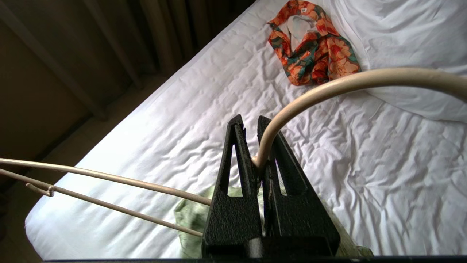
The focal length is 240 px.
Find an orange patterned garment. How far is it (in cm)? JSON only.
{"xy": [321, 60], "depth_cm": 80.7}
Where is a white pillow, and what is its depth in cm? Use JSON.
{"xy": [404, 33], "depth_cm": 69.8}
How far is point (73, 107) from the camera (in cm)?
170.1
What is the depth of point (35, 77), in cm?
141.2
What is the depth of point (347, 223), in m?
0.632
